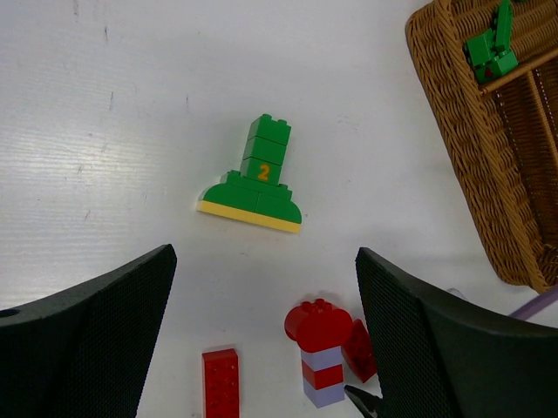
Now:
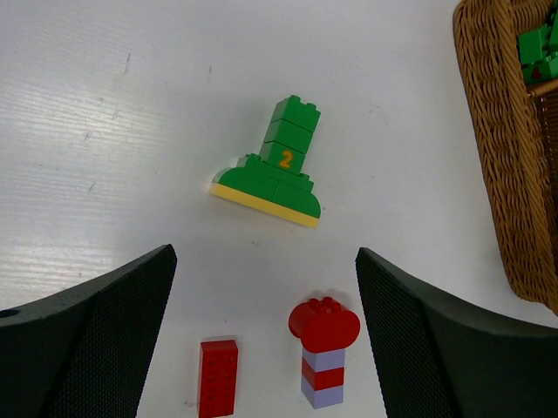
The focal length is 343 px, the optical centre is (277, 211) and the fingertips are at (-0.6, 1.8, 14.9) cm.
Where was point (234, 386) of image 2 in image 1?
[237, 393]
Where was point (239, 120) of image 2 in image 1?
[218, 142]
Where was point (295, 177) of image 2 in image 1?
[274, 187]
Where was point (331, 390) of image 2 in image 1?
[332, 388]
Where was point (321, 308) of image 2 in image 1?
[313, 309]
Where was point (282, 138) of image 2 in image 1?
[258, 153]
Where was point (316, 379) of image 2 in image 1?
[316, 378]
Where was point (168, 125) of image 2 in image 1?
[153, 152]
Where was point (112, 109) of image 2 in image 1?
[100, 143]
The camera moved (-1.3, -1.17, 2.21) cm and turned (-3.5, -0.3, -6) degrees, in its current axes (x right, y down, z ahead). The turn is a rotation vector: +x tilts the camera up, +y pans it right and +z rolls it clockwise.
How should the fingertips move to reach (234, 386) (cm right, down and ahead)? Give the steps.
Same point in image 1: (237, 393)
Lens distortion: small
Corrected for the turn = (237, 393) rotated by (3.5, 0.3, 6) degrees = (223, 362)
Disparity in y = 362 - 386 = -24 px
Pixels from centre = 362 - 211 = 151 px
Depth = (focal length * move down - pixels from centre * move ahead) / disparity = (343 * (-1.17) - 151 * 2.21) / (-24) = (-401.31 - 333.71) / (-24) = -735.02 / (-24) = 30.6 cm
Right of the camera: about -3.9 cm
Down from the camera: about 15.9 cm
Offset = (right, down, depth) - fingertips = (-3.9, 15.9, 30.6) - (-0.6, 1.8, 14.9) = (-3.3, 14.1, 15.7) cm
Is that point where the fingertips would close? no
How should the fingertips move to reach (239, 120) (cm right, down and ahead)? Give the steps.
Same point in image 1: (218, 142)
Lens distortion: small
Corrected for the turn = (218, 142) rotated by (3.5, 0.3, 6) degrees = (228, 114)
Disparity in x = 228 - 239 = -11 px
Pixels from centre = 228 - 277 = -49 px
Depth = (focal length * move right - pixels from centre * move ahead) / disparity = (343 * (-1.3) - (-49) * 2.21) / (-11) = (-445.9 - (-108.29)) / (-11) = -337.61 / (-11) = 30.7 cm
Right of the camera = (x - centre x) * depth / focal length = (239 - 277) * 30.7 / 343 = -3.4 cm
Down from the camera = (y - centre y) * depth / focal length = (120 - 211) * 30.7 / 343 = -8.1 cm
Offset = (right, down, depth) - fingertips = (-3.4, -8.1, 30.7) - (-0.6, 1.8, 14.9) = (-2.8, -9.9, 15.8) cm
Is that point where the fingertips would close? no
